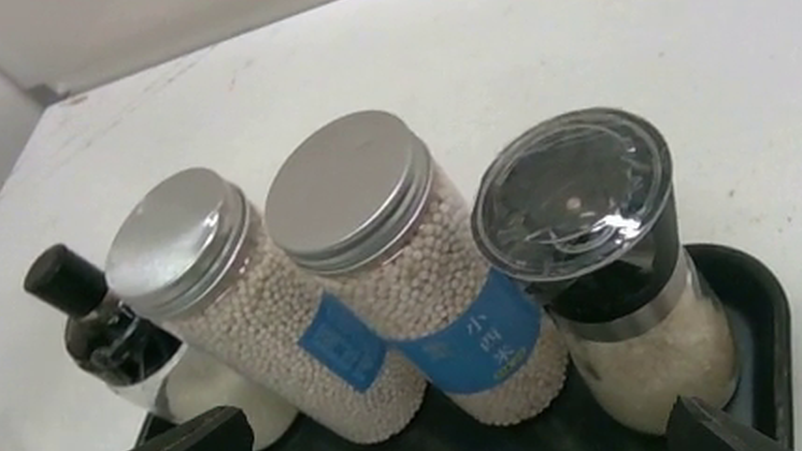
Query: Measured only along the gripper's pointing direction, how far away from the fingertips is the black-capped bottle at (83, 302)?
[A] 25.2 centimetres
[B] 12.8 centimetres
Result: B
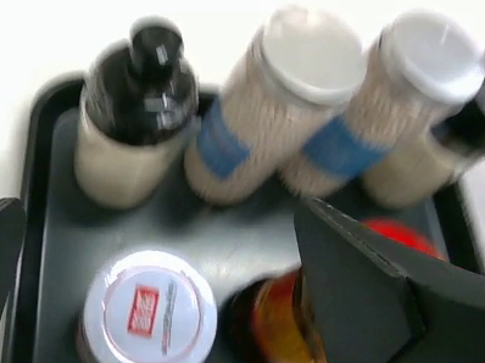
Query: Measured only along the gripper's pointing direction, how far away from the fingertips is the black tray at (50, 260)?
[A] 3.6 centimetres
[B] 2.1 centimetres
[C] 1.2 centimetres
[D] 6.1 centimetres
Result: D
